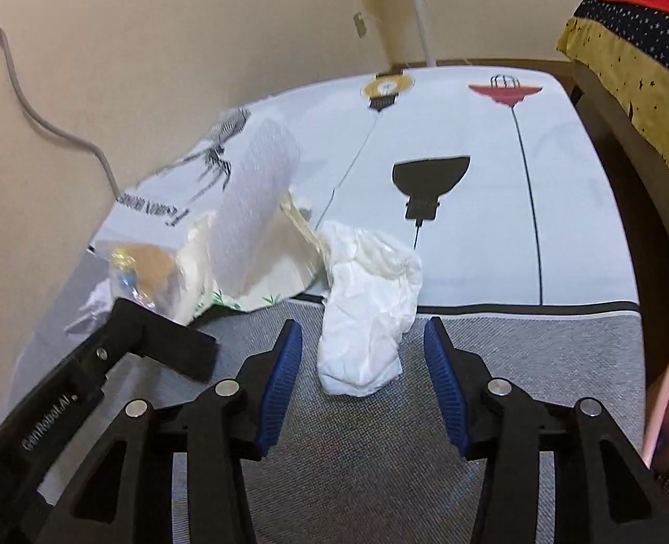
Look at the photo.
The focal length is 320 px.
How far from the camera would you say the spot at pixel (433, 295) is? 146 mm.
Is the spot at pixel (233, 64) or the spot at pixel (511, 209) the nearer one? The spot at pixel (511, 209).
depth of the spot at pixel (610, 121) 426 mm.
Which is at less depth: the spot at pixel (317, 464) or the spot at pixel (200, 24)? The spot at pixel (317, 464).
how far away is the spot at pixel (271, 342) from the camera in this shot 161 mm.
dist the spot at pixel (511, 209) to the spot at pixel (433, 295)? 70 mm.
